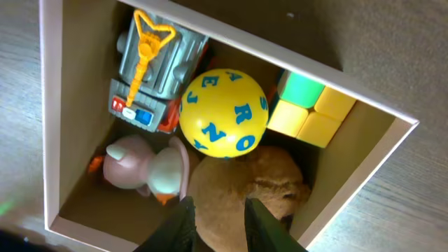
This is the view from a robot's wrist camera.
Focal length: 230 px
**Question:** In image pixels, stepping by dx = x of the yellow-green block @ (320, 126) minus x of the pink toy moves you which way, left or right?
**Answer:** Right.

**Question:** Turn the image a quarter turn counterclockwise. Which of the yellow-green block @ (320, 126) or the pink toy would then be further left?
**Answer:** The yellow-green block.

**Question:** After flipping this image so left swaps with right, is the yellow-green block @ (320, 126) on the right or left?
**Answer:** Left.

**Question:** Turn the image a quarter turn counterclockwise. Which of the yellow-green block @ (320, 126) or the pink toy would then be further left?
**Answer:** The yellow-green block.

